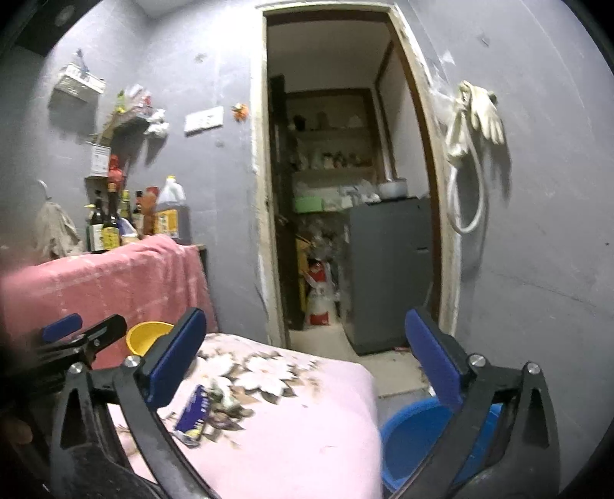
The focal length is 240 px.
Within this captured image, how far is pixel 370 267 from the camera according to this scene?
1.166m

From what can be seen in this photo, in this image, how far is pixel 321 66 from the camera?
1578mm

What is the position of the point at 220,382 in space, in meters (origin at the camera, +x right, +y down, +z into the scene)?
(-0.153, 0.258, 0.365)

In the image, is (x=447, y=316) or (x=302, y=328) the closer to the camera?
(x=447, y=316)

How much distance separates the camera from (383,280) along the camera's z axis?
1169 mm

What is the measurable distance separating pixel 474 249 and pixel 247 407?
0.922 metres

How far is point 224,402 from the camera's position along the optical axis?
0.304 meters

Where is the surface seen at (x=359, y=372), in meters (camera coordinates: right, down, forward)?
(0.116, 0.260, 0.418)

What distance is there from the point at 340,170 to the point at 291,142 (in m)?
0.504

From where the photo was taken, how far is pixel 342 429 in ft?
0.847

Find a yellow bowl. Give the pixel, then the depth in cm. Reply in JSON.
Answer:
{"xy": [148, 336], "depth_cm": 41.3}

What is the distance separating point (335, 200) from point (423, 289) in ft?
3.969

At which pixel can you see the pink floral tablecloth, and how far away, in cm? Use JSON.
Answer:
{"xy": [307, 422], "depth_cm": 27.6}

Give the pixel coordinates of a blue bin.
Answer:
(415, 434)

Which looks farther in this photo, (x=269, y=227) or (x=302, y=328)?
(x=302, y=328)

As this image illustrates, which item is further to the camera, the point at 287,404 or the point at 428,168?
the point at 428,168

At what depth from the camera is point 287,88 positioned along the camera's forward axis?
6.219 feet

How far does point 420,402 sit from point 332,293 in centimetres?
139.8

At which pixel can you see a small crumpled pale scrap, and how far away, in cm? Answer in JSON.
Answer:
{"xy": [223, 395], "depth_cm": 31.7}

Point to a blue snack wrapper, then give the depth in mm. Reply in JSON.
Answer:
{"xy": [194, 417], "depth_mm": 260}

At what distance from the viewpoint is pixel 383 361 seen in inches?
45.00

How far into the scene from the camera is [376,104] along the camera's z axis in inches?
72.08
